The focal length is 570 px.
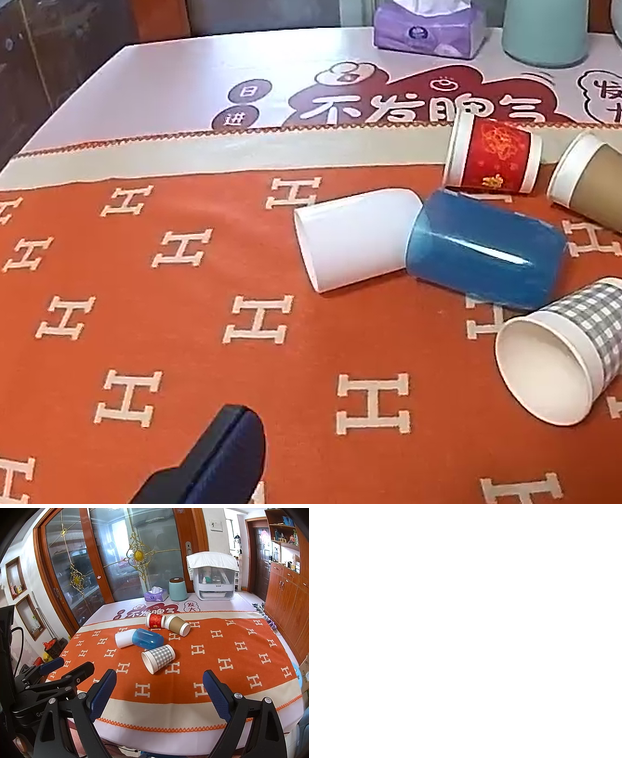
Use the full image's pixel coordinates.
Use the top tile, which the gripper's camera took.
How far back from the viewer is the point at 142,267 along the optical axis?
1.574 ft

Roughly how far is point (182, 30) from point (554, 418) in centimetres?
81.2

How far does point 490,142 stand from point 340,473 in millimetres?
289

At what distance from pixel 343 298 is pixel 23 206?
39.4 cm

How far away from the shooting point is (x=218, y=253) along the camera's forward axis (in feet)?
1.57

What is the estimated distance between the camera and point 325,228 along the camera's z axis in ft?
1.31

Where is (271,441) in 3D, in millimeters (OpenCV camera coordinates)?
(-29, 117, 345)

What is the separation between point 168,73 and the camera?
2.545 ft

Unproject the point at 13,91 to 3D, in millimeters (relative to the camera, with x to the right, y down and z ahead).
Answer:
(-859, -426, 1402)

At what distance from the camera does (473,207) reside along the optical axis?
0.39 m

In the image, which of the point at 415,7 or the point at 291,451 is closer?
the point at 291,451

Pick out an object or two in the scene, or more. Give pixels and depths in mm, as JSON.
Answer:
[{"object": "checked cup", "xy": [575, 349], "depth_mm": 280}, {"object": "blue cup", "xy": [487, 261], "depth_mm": 372}, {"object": "orange tablecloth", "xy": [112, 335], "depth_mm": 429}]

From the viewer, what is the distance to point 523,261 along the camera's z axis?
364 millimetres

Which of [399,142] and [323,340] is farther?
[399,142]

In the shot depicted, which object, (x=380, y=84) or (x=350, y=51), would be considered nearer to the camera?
(x=380, y=84)

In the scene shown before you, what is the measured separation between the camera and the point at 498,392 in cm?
34.4

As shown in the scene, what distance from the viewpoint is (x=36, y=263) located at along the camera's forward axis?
508 millimetres

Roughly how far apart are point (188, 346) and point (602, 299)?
287mm
